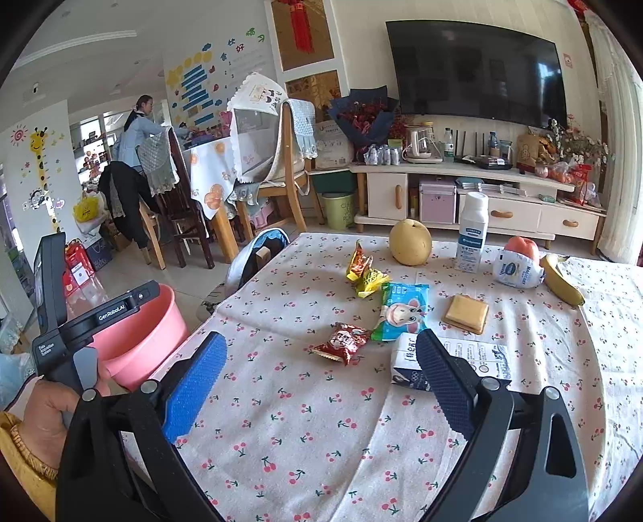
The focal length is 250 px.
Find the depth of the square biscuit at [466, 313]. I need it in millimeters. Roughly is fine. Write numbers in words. two hundred ninety-two millimetres
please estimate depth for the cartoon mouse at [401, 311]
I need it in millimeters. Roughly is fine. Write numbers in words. three hundred nine millimetres
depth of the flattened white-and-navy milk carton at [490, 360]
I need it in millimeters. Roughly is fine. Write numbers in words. two hundred one millimetres
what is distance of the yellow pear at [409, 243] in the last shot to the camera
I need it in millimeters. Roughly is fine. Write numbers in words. three hundred ninety-six millimetres
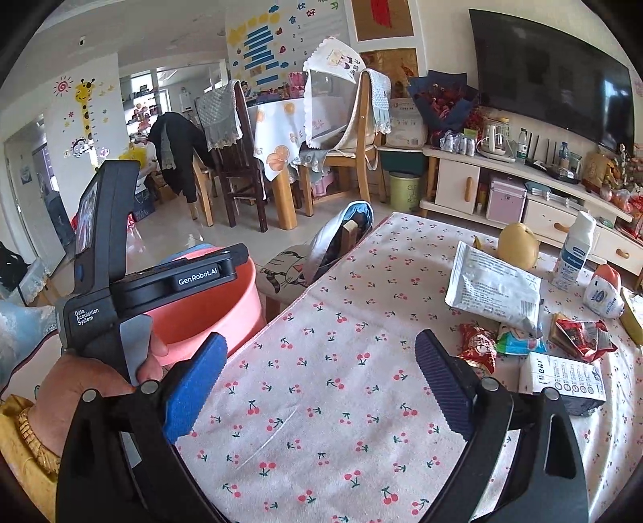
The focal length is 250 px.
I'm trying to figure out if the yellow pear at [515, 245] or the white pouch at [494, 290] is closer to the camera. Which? the white pouch
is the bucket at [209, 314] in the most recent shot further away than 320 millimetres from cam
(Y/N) Y
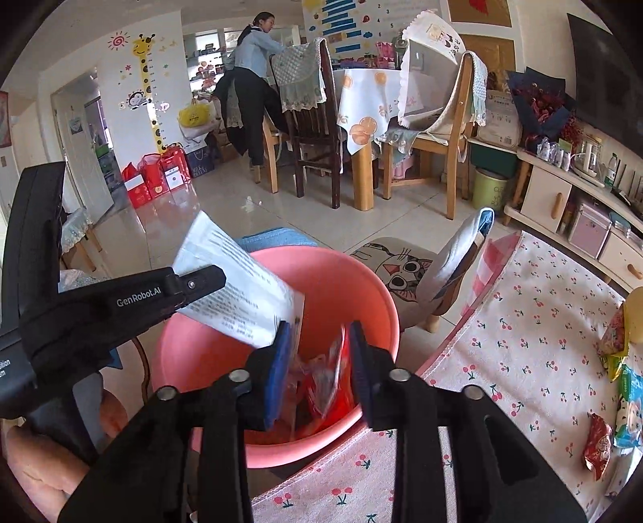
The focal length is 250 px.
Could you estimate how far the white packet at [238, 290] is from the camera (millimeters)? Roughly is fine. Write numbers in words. one hundred ninety-three millimetres
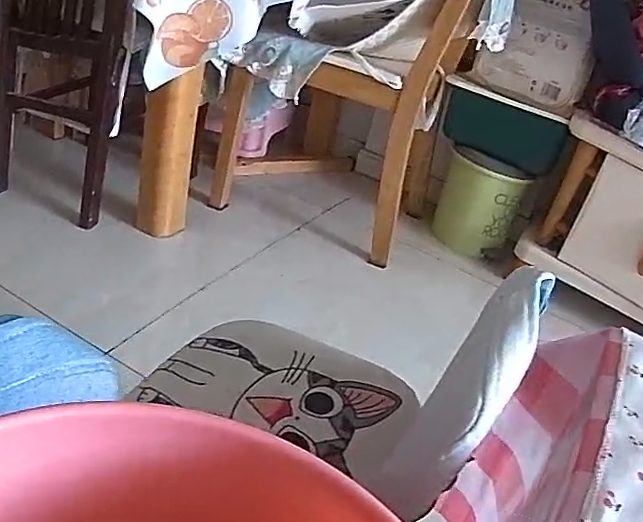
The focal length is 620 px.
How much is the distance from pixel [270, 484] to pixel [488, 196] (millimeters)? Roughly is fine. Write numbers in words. one thousand three hundred thirty-five millimetres
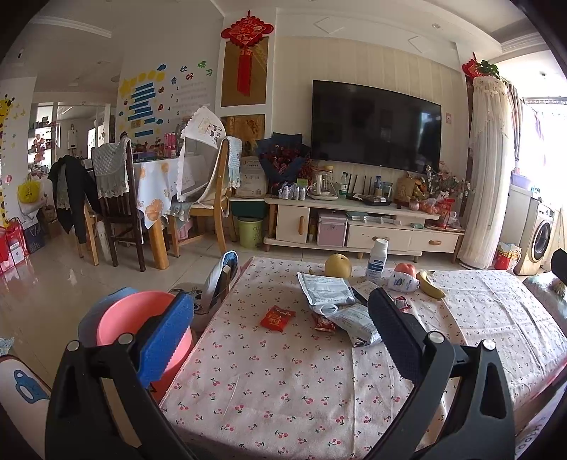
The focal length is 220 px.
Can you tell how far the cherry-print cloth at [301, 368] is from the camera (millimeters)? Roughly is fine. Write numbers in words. three hundred twenty-nine millimetres
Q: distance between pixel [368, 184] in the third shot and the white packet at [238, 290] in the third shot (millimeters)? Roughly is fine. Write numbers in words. one thousand one hundred eighty-nine millimetres
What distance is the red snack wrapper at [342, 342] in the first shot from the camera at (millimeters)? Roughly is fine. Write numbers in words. two hundred sixty-nine millimetres
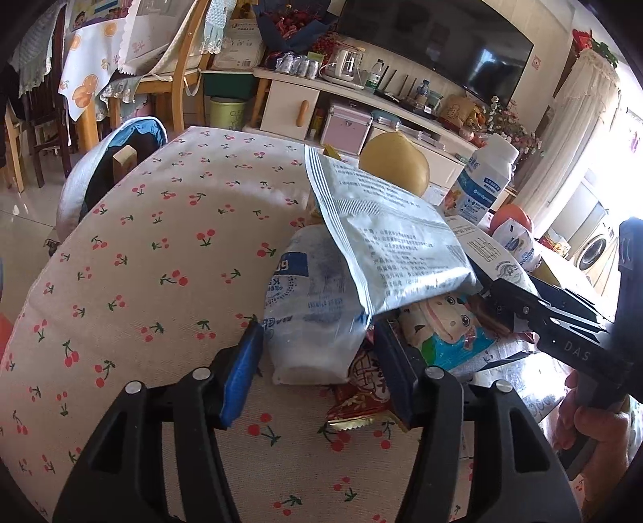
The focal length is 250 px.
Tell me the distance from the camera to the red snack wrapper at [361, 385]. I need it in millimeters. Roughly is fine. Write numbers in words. one hundred one millimetres
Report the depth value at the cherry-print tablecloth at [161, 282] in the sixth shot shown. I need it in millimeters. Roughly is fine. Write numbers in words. one hundred twenty-nine millimetres
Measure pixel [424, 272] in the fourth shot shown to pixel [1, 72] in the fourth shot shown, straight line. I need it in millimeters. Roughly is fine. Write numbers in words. one thousand eighty-nine millimetres
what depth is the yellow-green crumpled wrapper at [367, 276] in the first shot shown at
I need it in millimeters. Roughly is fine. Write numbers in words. three hundred sixty-nine millimetres
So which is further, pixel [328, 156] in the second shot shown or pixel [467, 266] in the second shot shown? pixel [328, 156] in the second shot shown
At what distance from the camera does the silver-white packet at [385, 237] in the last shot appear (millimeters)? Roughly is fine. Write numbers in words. one hundred twenty-two millimetres
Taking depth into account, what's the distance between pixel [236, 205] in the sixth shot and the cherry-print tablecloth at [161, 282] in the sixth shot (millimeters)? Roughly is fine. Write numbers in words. ninety-two millimetres
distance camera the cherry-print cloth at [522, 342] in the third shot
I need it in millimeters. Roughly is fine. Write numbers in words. one hundred ninety-one millimetres
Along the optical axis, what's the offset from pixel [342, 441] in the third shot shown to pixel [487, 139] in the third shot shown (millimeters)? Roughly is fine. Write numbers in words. eight hundred sixty-eight millimetres
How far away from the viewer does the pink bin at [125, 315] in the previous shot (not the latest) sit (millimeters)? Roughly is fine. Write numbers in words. three hundred eighty millimetres
